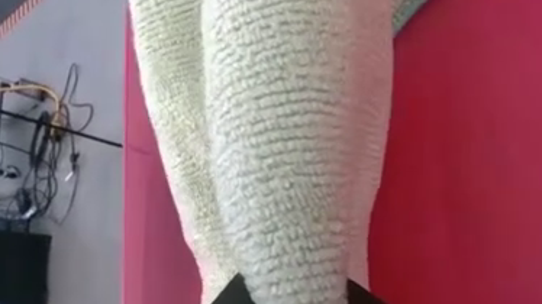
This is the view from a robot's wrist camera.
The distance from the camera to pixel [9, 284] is 1.90 m.
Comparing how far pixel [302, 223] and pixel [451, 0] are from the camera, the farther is pixel [451, 0].
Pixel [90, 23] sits 2.26 m from the camera.
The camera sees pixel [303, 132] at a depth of 0.08 m.
